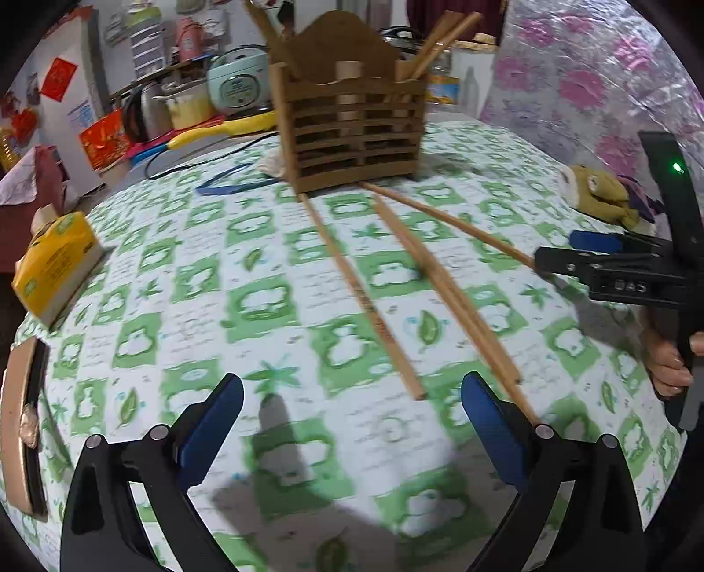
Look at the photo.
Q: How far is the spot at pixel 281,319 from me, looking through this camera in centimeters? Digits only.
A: 15.7
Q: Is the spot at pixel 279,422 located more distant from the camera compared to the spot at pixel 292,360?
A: No
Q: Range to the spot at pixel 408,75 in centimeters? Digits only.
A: 23.9
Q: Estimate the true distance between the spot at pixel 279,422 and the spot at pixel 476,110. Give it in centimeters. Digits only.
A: 101.7
